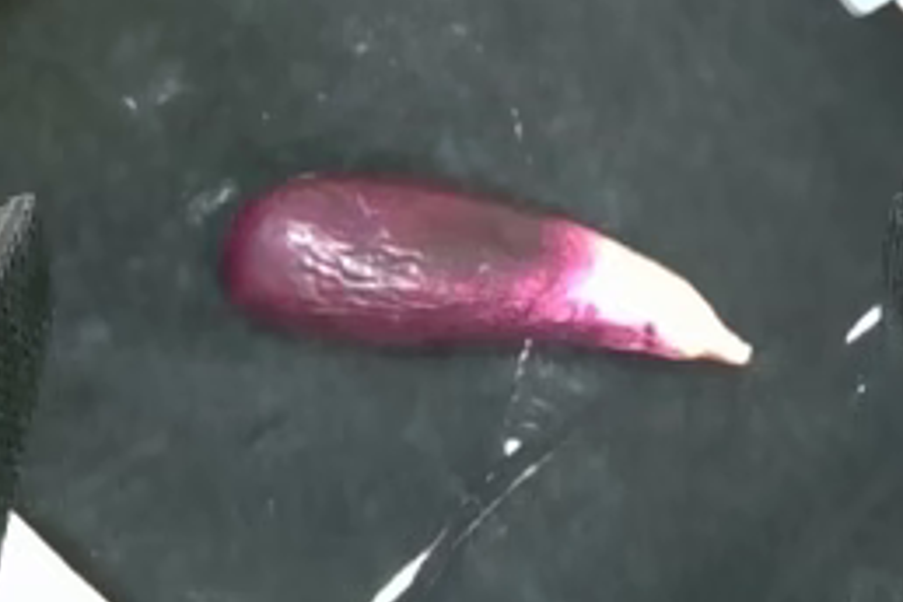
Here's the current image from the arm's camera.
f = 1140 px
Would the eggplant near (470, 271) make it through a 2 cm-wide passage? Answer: No
